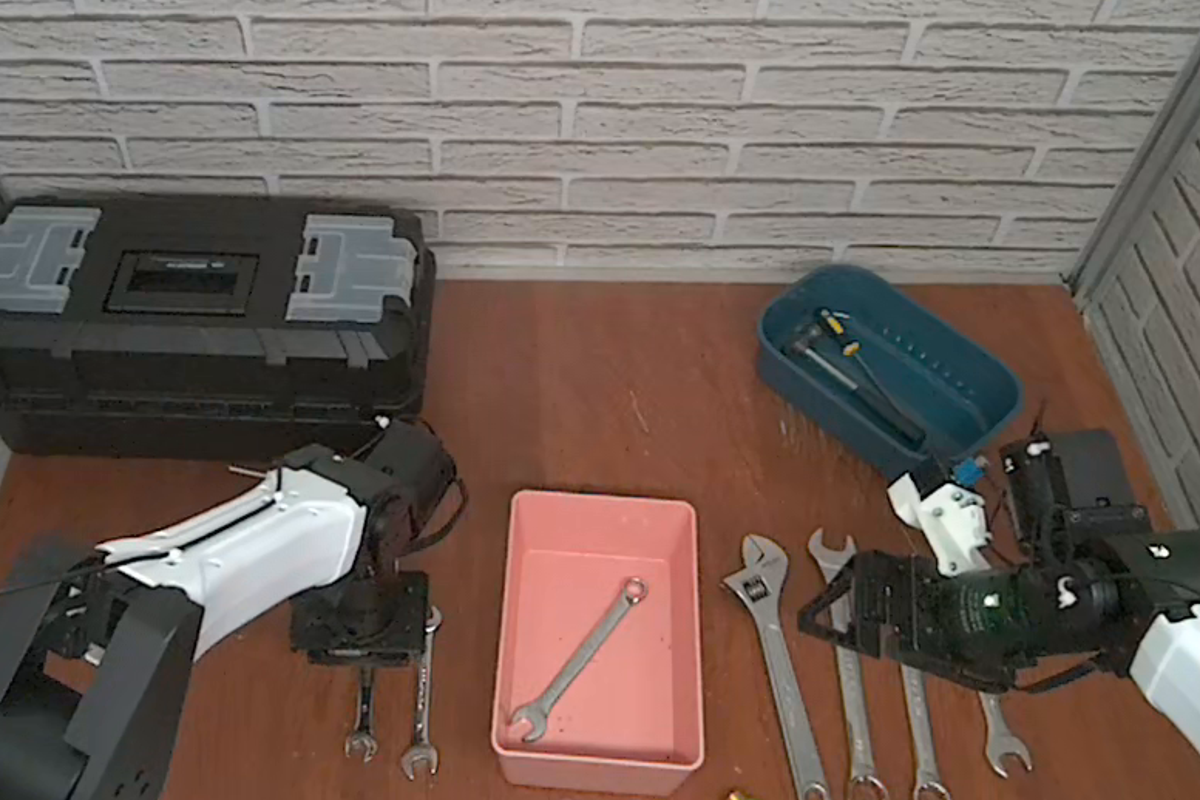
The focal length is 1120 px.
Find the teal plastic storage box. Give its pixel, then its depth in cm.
(919, 400), 114.2 cm
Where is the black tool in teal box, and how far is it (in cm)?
(827, 335), 117.0 cm
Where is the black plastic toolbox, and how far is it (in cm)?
(315, 326), 96.1 cm
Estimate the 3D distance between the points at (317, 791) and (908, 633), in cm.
46.6
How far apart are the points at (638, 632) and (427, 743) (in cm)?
20.3
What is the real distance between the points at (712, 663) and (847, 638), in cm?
24.3
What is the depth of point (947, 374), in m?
1.12
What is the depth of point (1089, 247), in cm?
122.7
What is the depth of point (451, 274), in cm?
126.3
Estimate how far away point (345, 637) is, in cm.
80.1
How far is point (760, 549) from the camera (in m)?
1.01
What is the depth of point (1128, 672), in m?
0.57
